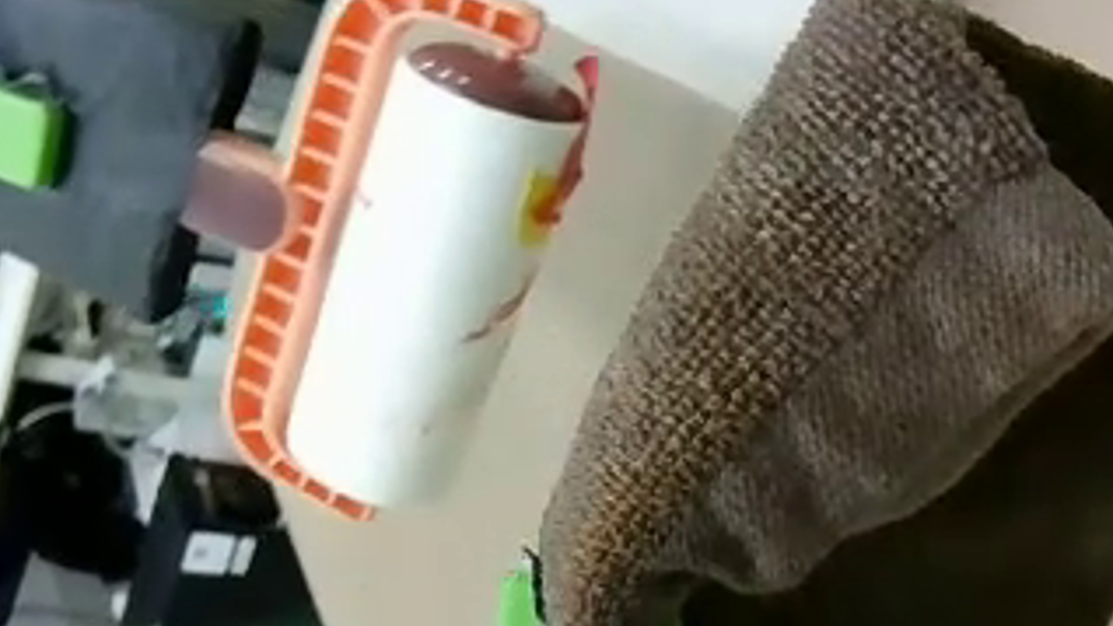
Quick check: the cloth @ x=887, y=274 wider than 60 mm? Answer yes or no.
No.
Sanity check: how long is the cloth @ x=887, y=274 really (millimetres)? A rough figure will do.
64
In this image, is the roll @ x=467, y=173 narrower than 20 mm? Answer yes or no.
No.
